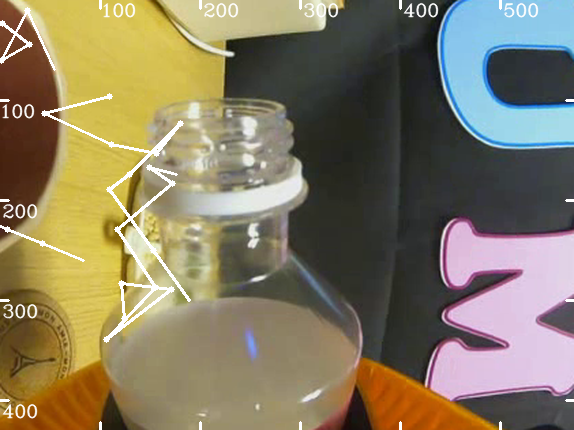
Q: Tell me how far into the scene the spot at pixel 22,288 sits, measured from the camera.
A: It's about 8.5 in away.
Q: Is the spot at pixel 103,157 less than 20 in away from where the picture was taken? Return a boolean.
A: True
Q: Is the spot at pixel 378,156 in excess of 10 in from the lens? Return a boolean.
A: True
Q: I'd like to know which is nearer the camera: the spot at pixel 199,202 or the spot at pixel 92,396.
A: The spot at pixel 199,202 sits closer.
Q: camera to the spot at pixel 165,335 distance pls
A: About 3.5 in.
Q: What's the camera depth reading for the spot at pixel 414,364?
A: About 25.2 in.
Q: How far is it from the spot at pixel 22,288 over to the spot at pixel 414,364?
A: Estimated: 23.1 in.
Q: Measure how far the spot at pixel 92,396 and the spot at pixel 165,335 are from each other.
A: roughly 1.7 in
